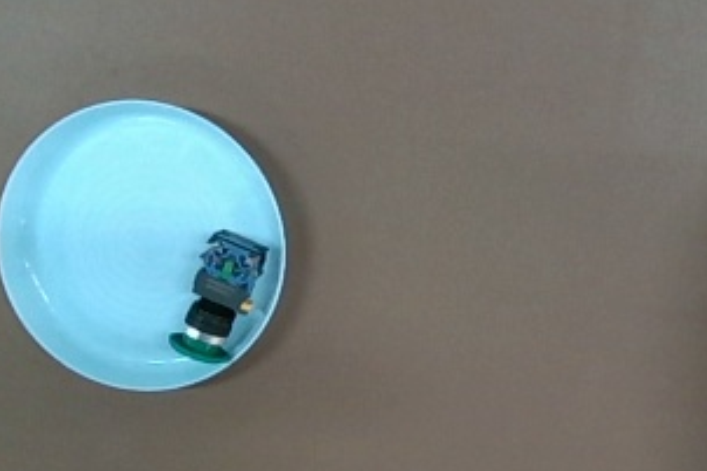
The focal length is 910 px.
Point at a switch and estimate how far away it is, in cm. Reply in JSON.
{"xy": [221, 294], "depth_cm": 55.9}
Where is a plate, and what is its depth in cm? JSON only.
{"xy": [104, 247], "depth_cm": 58.8}
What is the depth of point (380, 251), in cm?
58.2
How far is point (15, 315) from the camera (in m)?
0.601
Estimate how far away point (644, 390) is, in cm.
58.4
